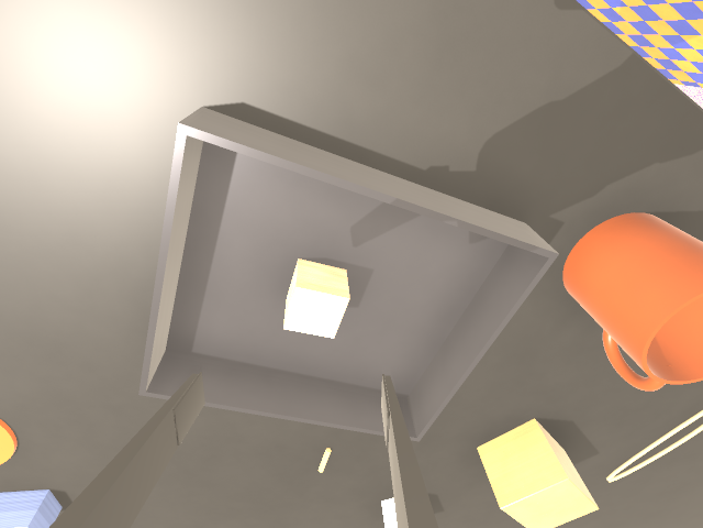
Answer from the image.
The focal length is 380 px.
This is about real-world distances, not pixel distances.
From the spot at <198, 30> to the spot at <330, 57> it is 2.8 inches.
In camera coordinates, the cube at <316, 299> has a depth of 10.0 inches.
The additional distance from the camera to the box at <535, 477>, beyond the spot at <465, 327>, is 2.4 inches.
The camera sees the mug at <642, 295> at a depth of 9.3 inches.
distance from the spot at <196, 89> to the cube at <316, 299> is roughly 5.7 inches
Looking through the camera, the spot at <357, 510> is about 19.2 inches away.
